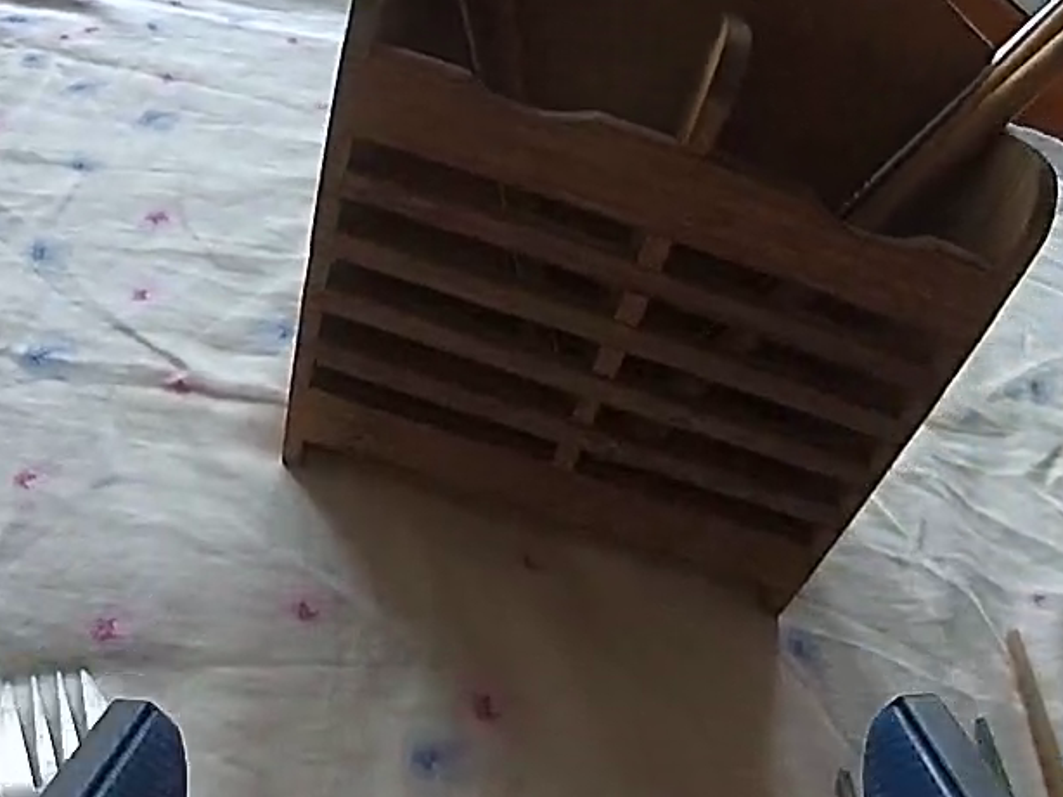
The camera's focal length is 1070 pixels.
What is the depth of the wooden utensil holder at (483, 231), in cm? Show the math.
True size ≈ 14.3 cm
Edges: (321, 171), (932, 406)
Apparent size = √((932 − 321)² + (406 − 171)²) = 655 px
Distance from the camera = focal length × true size ÷ apparent size = 1070 × 14.3 ÷ 655 = 23.4 cm
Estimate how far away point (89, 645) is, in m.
0.217
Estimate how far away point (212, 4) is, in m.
0.450
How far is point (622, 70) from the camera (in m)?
0.246
